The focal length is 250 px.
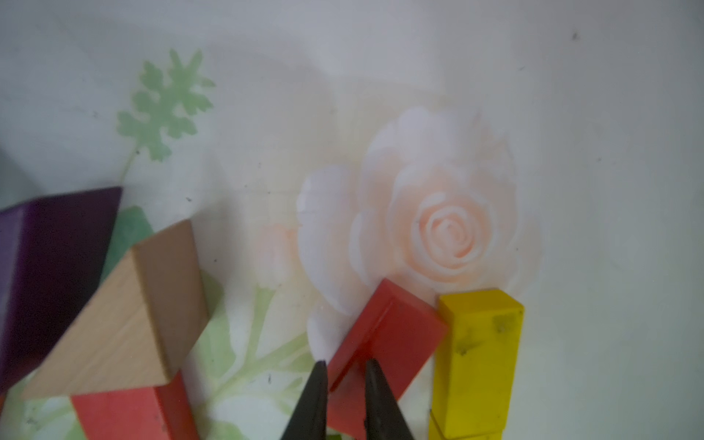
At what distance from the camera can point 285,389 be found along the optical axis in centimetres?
11.3

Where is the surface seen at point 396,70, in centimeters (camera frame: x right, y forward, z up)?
(1.8, 8.6, 5.2)

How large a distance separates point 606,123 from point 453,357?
107 millimetres

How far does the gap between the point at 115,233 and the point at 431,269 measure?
122 mm

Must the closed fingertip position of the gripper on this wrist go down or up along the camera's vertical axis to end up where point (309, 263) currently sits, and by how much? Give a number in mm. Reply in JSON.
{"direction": "up", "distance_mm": 38}

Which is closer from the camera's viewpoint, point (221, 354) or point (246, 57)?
point (246, 57)

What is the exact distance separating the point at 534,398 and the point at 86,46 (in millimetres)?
233

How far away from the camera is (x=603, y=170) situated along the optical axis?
4.07 inches

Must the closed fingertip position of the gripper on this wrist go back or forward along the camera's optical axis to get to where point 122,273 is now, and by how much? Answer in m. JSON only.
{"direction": "back", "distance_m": 0.028}

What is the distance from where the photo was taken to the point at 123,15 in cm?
7.4

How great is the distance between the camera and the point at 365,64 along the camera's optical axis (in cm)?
8.4

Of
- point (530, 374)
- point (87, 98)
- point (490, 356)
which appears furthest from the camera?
point (530, 374)

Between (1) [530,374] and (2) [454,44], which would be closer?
(2) [454,44]

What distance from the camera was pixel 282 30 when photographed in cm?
7.9

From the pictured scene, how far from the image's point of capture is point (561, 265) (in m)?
0.113

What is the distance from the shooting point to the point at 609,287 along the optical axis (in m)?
0.118

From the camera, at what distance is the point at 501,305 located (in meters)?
0.098

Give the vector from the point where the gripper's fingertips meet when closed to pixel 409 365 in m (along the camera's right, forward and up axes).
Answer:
(0.025, 0.003, 0.000)

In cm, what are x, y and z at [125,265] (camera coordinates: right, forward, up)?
(-6.0, 6.7, -0.9)

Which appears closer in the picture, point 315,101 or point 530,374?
point 315,101

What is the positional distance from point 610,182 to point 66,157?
0.207 meters

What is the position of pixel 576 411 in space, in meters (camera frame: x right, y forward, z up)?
(0.129, 0.137, -0.095)

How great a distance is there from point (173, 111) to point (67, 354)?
7.3 centimetres

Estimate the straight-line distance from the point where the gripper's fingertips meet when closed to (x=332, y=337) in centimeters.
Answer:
1.6

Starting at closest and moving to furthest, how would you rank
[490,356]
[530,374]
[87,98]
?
1. [87,98]
2. [490,356]
3. [530,374]

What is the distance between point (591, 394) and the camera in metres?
0.135

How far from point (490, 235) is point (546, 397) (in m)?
0.097
